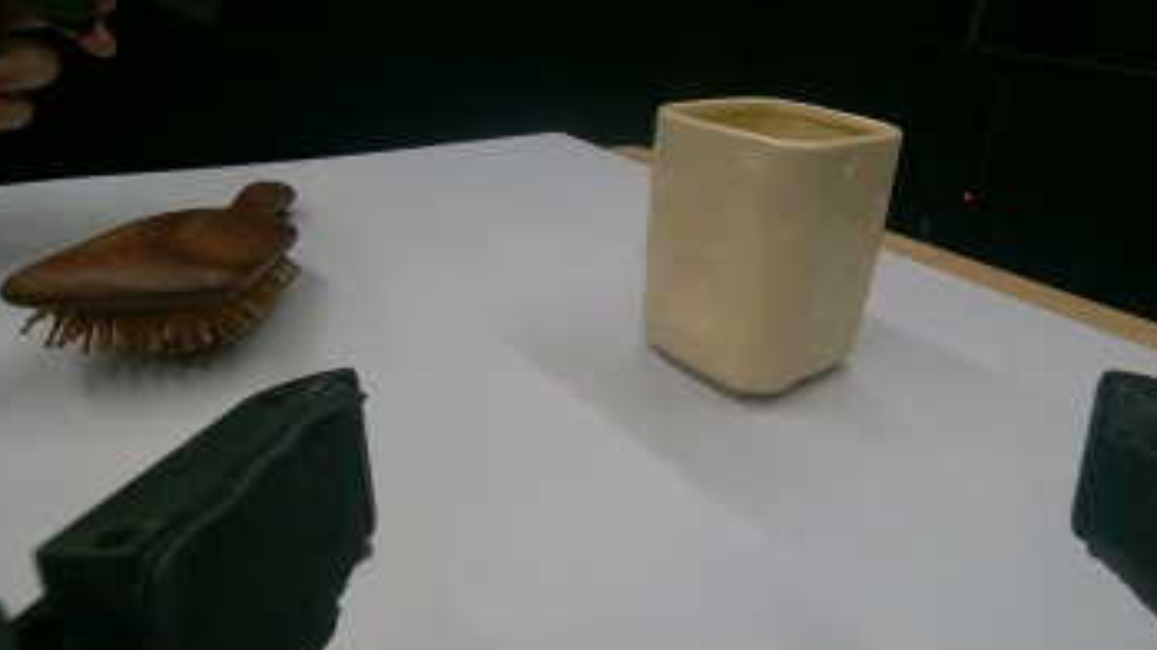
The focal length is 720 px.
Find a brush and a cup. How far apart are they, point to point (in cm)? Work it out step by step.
Brush: at (164, 273), depth ≈ 27.3 cm
Cup: at (767, 247), depth ≈ 27.3 cm
Gap across the image ≈ 23.0 cm
Depth gap = 27.3 − 27.3 = 0.0 cm
Distance = √(gap across the image² + depth gap²) = √(23.0² + 0.0²) = 23.0 cm
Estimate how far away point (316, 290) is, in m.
0.38
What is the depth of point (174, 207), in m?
0.47
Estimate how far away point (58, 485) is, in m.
0.24
